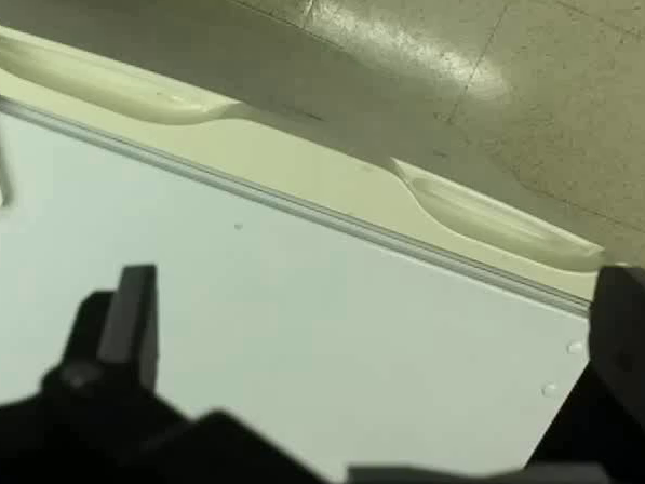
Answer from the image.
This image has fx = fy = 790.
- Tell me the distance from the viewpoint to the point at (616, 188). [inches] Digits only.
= 56.1
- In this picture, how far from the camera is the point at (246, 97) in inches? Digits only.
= 20.7
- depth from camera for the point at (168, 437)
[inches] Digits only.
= 3.8
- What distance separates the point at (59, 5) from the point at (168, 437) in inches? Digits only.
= 22.2
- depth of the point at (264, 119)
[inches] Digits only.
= 19.0
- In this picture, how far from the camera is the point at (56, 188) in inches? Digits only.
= 17.9
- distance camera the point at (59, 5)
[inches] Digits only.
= 23.1
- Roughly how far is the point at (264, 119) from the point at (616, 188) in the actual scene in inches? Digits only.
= 42.6
